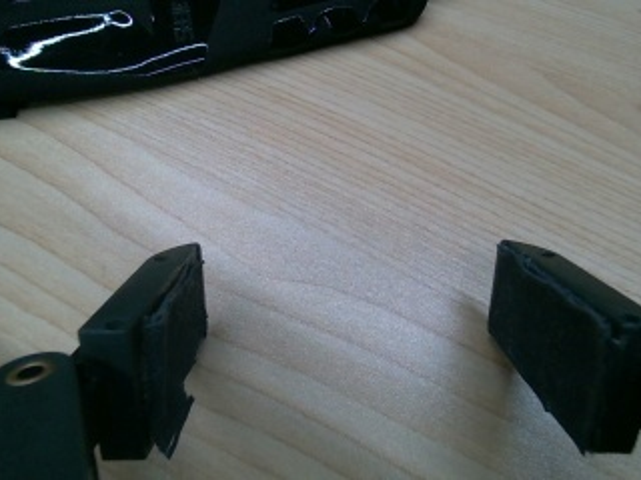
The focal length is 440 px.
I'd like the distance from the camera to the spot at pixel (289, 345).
about 10.4 centimeters

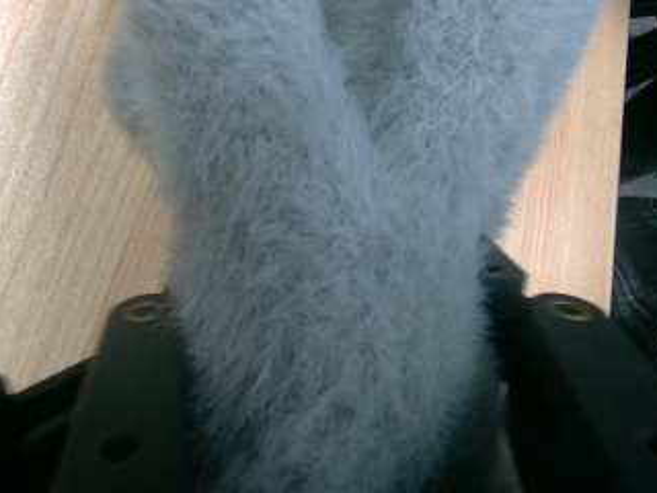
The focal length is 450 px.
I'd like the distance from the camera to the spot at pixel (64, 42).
about 10.2 centimeters

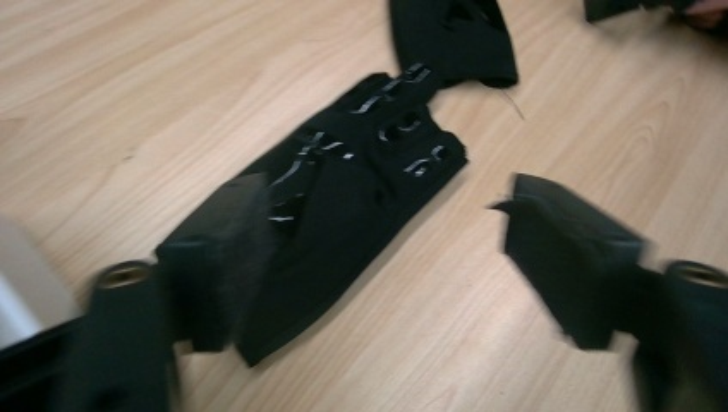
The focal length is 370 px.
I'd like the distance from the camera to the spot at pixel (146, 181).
about 22.2 centimeters

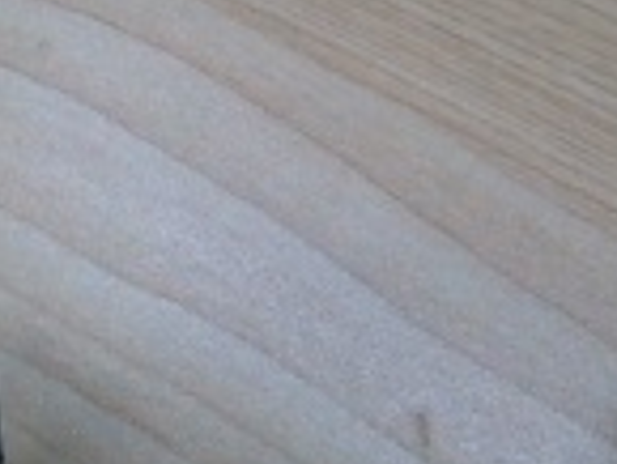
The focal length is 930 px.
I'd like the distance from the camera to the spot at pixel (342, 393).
about 10.6 centimeters

